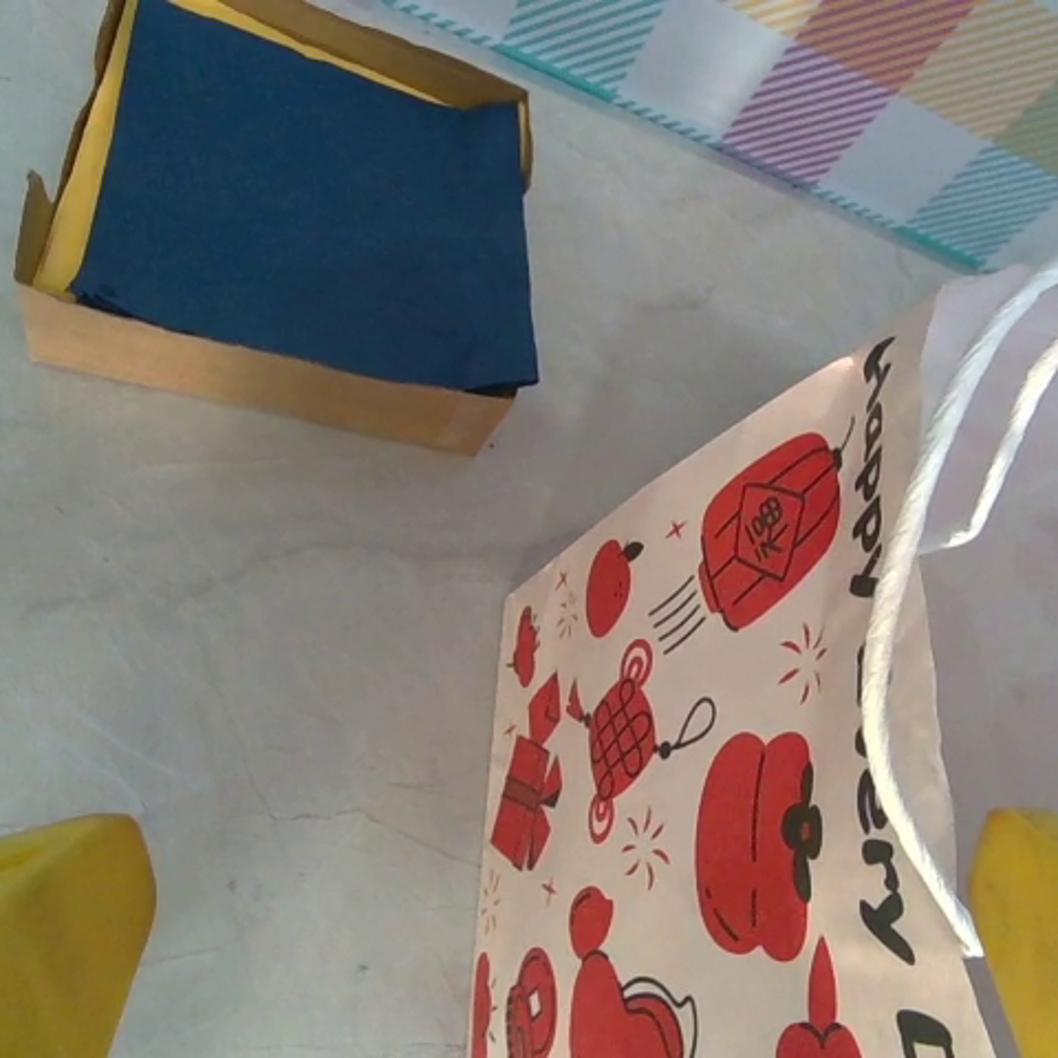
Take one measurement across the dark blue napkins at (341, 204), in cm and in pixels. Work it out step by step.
Actual span ~ 19.7 cm
Edges: (110, 151), (525, 247)
Apparent span = sqrt((525 - 110)**2 + (247 - 151)**2) = 426 px
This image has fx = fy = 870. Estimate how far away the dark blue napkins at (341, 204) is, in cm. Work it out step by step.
Depth = focal length * actual span / apparent span = 870 * 19.7 / 426 = 40.2 cm
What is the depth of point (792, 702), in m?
0.225
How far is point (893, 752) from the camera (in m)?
0.163
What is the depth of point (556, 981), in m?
0.281
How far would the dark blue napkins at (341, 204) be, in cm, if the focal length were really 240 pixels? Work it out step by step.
Depth = focal length * actual span / apparent span = 240 * 19.7 / 426 = 11.1 cm
